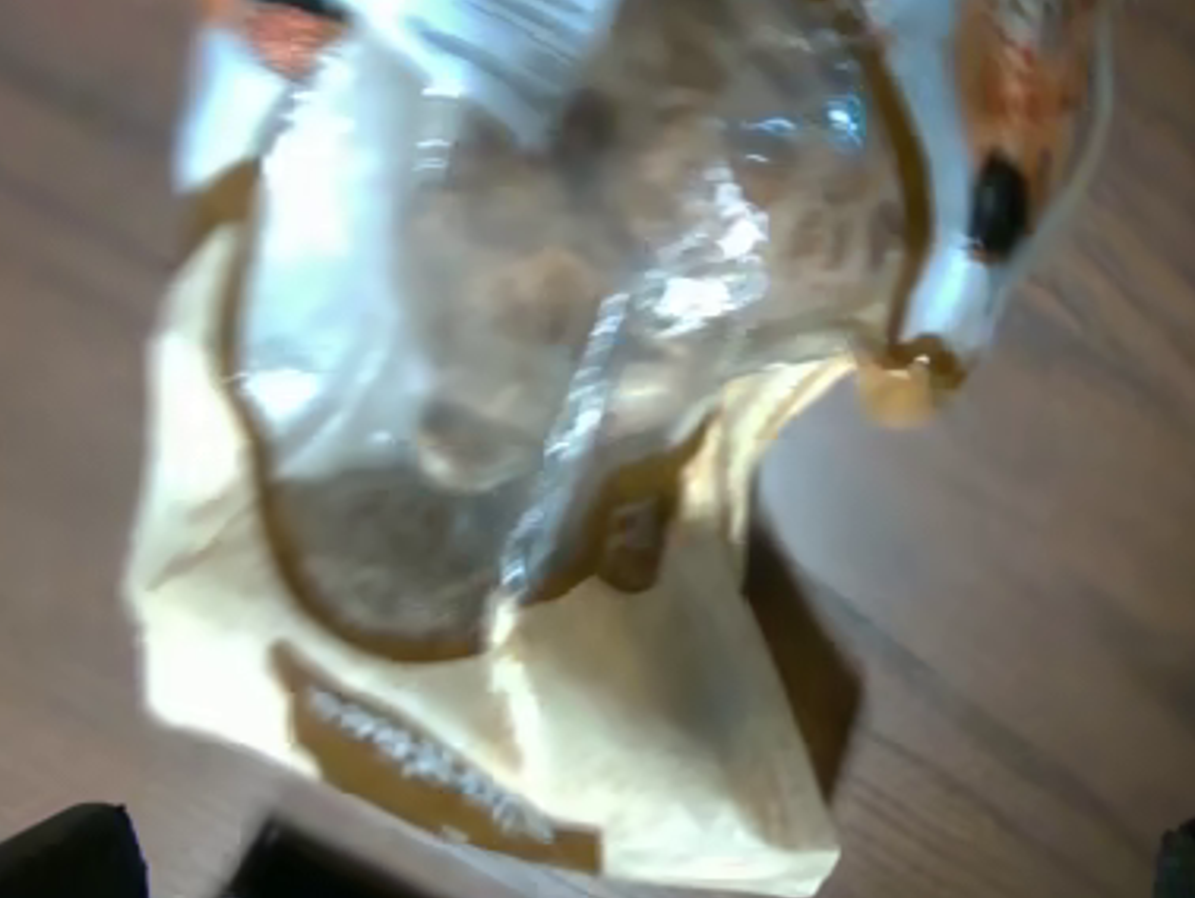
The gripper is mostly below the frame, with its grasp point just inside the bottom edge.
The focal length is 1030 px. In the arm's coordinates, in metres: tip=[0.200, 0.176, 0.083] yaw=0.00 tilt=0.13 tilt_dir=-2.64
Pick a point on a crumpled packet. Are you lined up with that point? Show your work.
Crumpled packet: pixel (551, 504)
Spot straight below the gripper: (704, 472)
Gap right in the image ≈ -0.020 m
Gap up in the image ≈ 0.005 m (measured parallel to the ground, though from here the point appears below the landing spot)
Image right, in the arm's axes = (cos(yaw), sin(yaw)) = (cos(0.00), sin(0.00)) = (1.000, 0.000)
Image up, in the arm's axes = (-sin(yaw), cos(yaw)) = (0.000, 1.000)
Move = gap right * image right + gap up * image up = -0.020 * (1.000, 0.000) + 0.005 * (0.000, 1.000) = (-0.020, 0.005) m
Goal = tip + move = (0.200, 0.176) + (-0.020, 0.005) = (0.180, 0.181) m
Length of the move = sqrt((-0.020)^2 + 0.005^2) = 0.021 m
Lined up (within 0.02 m)? 0.021 >= 0.02, so no
